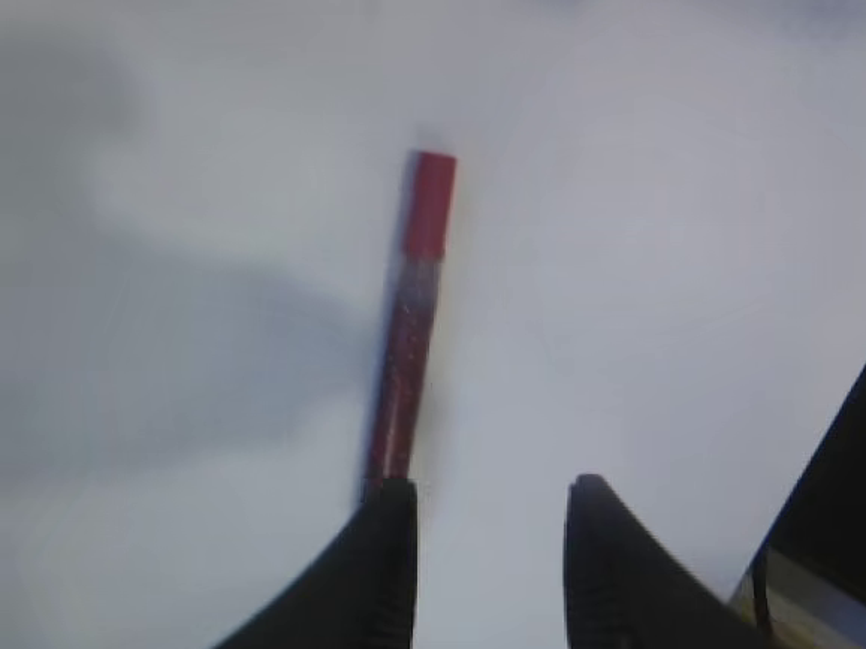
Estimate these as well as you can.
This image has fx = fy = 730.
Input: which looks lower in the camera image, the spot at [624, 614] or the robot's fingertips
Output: the spot at [624, 614]
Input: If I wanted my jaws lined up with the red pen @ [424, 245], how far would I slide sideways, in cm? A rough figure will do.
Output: left 2 cm
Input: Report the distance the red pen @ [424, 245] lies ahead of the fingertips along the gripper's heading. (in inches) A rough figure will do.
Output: 4 in
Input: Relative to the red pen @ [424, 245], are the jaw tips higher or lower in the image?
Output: lower
